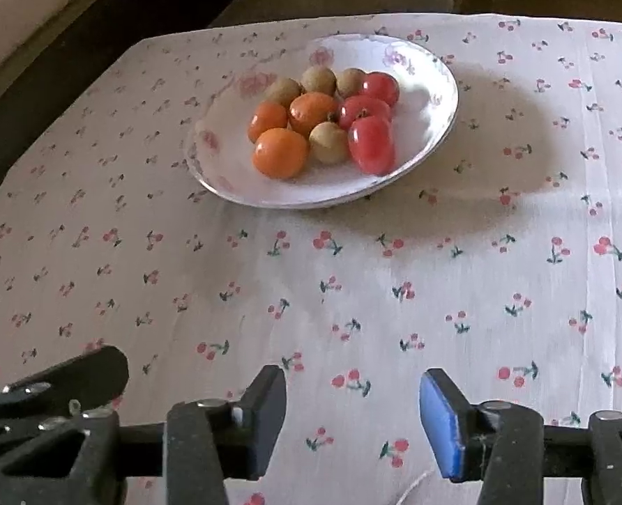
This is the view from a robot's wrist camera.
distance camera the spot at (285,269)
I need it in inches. About 11.7in.
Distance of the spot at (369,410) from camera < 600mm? Yep.
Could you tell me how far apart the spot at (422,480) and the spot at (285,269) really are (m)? About 0.142m.
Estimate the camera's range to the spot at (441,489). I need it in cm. About 20.3cm.
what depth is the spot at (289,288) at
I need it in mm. About 289mm.
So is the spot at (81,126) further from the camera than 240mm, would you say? Yep.
